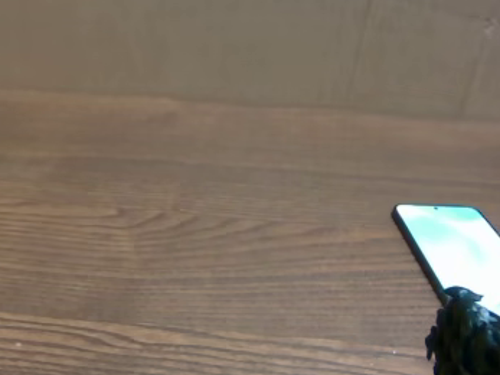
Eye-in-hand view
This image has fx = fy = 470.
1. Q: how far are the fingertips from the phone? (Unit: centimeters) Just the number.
34.1
